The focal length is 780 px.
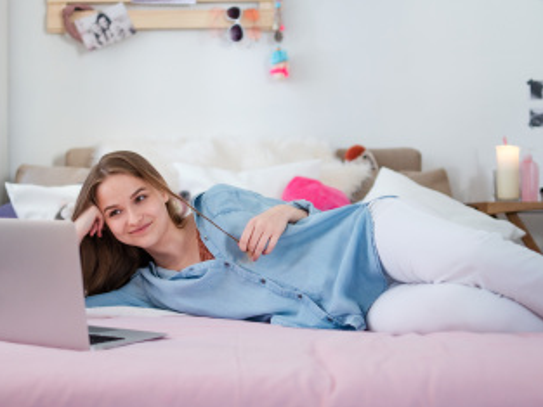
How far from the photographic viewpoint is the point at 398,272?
175 centimetres

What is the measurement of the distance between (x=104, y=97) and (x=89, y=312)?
147cm

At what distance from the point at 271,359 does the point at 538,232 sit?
229 centimetres

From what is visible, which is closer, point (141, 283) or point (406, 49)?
point (141, 283)

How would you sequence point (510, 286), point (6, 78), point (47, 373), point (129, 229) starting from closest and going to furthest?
point (47, 373) < point (510, 286) < point (129, 229) < point (6, 78)

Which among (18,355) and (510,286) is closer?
(18,355)

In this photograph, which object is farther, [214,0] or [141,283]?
[214,0]

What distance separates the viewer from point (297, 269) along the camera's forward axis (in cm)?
183

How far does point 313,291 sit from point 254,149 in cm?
116

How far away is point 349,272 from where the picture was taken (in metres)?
1.80

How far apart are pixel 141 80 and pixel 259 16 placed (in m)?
0.54

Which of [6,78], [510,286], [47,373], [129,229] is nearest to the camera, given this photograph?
[47,373]

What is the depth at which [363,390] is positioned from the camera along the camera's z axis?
106 centimetres

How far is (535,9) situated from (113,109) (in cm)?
174

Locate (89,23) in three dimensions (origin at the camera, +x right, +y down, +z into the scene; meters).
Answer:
(-0.72, -0.71, 3.04)

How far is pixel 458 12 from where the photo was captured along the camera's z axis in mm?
3156

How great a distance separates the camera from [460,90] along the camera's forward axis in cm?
316

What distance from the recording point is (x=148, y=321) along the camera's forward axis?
67.4 inches

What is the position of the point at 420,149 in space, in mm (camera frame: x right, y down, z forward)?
(603, -218, 3160)

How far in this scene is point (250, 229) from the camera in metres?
1.71

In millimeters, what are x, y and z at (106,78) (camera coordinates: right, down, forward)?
(-665, -503, 3110)

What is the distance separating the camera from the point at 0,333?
4.42ft

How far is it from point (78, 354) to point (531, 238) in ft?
6.92
